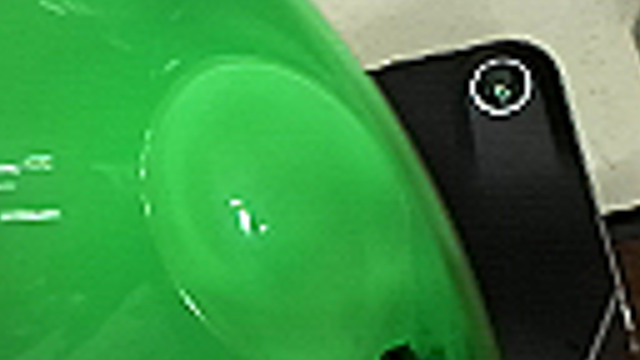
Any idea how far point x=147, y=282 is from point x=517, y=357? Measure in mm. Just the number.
311
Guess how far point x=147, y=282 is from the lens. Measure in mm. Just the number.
185
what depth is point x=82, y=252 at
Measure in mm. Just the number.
181
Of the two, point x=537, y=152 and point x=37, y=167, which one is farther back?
point x=537, y=152
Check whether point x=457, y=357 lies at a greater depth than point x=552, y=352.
no
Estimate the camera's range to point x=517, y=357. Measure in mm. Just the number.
365
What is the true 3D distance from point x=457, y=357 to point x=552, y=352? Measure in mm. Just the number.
319
